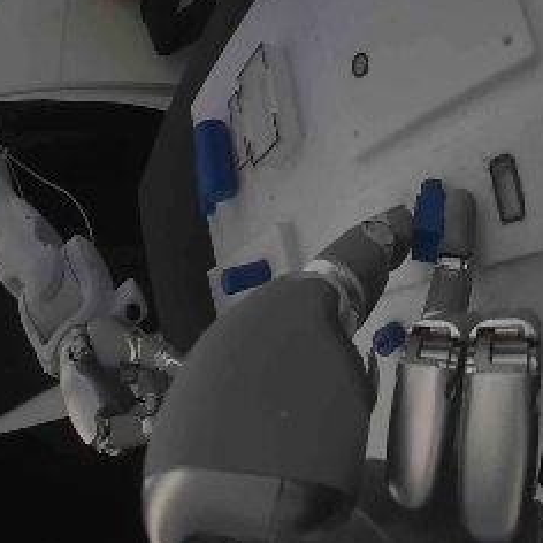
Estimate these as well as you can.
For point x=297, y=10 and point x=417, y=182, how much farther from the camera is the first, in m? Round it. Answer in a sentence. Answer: The additional distance from the camera to point x=297, y=10, beyond point x=417, y=182, is 0.07 m.
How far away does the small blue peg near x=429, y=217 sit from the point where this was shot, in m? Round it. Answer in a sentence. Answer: The camera depth at the small blue peg near x=429, y=217 is 0.12 m.
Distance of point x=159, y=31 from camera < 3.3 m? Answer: Yes.
